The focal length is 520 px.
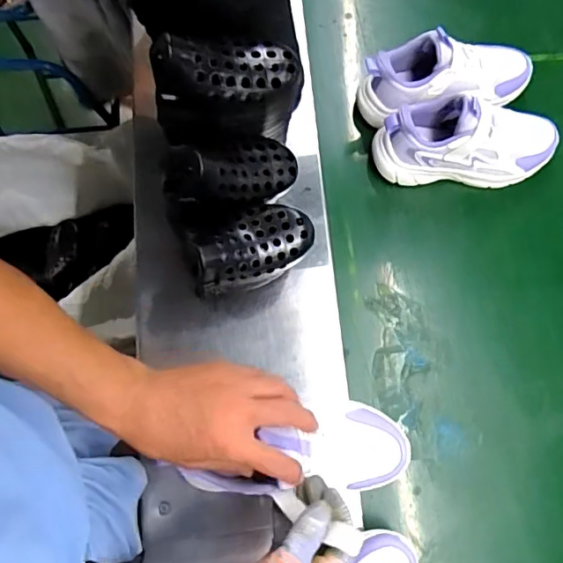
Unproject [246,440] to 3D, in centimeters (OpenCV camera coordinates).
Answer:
(-2.8, 12.8, 42.3)

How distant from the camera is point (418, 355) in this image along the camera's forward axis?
630 mm

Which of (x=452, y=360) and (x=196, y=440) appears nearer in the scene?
(x=196, y=440)

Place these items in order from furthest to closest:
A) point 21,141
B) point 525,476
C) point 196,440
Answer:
1. point 21,141
2. point 525,476
3. point 196,440

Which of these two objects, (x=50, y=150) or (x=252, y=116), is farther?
(x=50, y=150)

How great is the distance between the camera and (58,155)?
1.12 metres

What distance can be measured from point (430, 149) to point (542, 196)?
0.18m

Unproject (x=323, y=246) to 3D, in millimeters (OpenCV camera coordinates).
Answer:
(54, -44, 648)

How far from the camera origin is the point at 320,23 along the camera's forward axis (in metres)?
0.77

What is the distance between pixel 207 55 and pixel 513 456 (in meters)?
0.55

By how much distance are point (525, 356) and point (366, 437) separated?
0.824 ft

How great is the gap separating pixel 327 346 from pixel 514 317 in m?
0.25

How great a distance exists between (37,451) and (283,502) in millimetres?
220

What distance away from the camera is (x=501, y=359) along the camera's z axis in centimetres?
64.0

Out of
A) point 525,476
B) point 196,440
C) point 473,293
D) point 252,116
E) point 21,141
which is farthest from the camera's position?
point 21,141

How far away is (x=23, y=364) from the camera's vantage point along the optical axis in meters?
0.38

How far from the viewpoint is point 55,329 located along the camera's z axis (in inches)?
15.69

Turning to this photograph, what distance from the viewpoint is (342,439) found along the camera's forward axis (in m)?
0.54

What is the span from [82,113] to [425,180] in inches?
48.39

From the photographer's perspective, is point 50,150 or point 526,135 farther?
point 50,150

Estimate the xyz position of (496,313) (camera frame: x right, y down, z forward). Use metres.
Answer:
(0.277, 0.041, 0.653)

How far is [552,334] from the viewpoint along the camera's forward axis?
641 millimetres

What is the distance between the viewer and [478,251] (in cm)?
67.2
